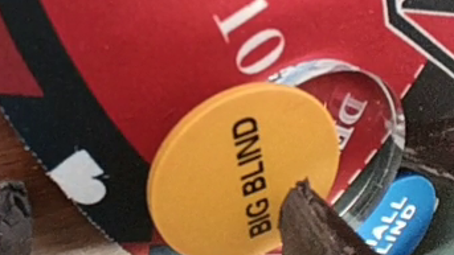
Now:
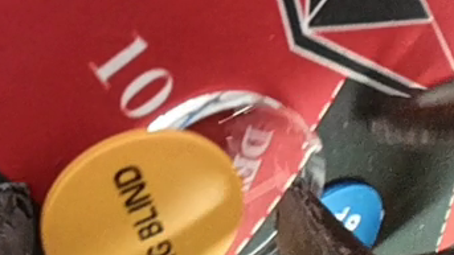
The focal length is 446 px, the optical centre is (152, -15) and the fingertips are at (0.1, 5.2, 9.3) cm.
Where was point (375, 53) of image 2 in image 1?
[452, 41]
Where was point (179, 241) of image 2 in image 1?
[275, 200]
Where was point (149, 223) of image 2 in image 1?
[254, 177]
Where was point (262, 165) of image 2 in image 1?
[354, 134]
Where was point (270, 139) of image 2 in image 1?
[363, 109]
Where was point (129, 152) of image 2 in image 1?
[249, 103]
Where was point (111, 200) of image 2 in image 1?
[225, 151]
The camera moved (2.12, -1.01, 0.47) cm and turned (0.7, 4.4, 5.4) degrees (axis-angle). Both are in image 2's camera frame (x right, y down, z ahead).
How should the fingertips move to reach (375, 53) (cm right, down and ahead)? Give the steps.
In image 1: (452, 41)
Lens distortion: large, but it has little effect on this depth
Without the rotation = (452, 41) rotated by (-0.7, -4.4, -5.4) degrees = (409, 18)
Disparity in y = 18 − 53 = -35 px
Pixels from centre = 18 − (-15) = 33 px
Depth = (focal length × move down − pixels from centre × move ahead) / disparity = (446 × (-1.01) − 33 × 0.47) / (-35) = (-450.46 − 15.51) / (-35) = -465.97 / (-35) = 13.3 cm
Right of the camera ≈ 7.3 cm
Down from the camera ≈ 2.2 cm
From the fingertips = (right, down, depth) − fingertips = (7.3, 2.2, 13.3) − (0.1, 5.2, 9.3) = (7.2, -3.0, 4.0) cm
Between the fingers? no
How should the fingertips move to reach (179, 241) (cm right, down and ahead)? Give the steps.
In image 1: (275, 200)
Lens distortion: too large to triangulate
Depth ≈ 9.3 cm
Right of the camera ≈ 0.6 cm
Down from the camera ≈ 6.0 cm
From the fingertips = (right, down, depth) − fingertips = (0.6, 6.0, 9.3) − (0.1, 5.2, 9.3) = (0.5, 0.8, 0.0) cm
Between the fingers? yes
